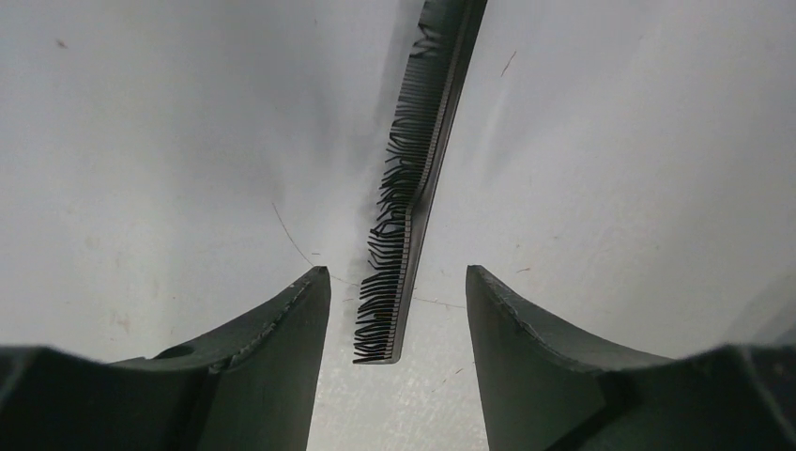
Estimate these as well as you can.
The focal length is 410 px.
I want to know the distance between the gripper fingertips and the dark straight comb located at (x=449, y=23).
0.092 metres
